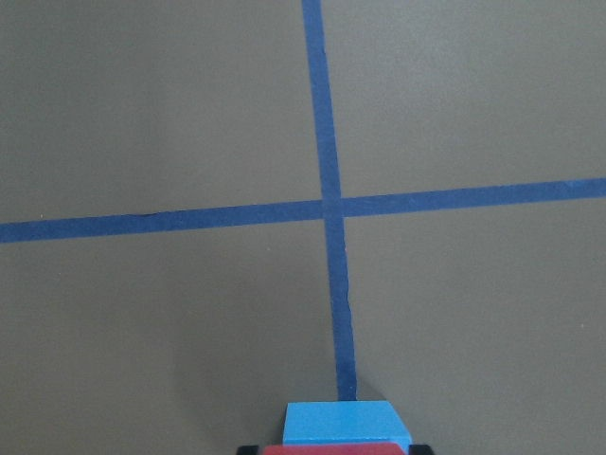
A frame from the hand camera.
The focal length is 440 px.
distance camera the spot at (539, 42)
23 cm.
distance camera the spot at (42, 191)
22 cm.
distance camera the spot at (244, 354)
22 cm.
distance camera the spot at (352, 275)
22 cm.
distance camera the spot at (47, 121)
23 cm.
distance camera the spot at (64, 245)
22 cm.
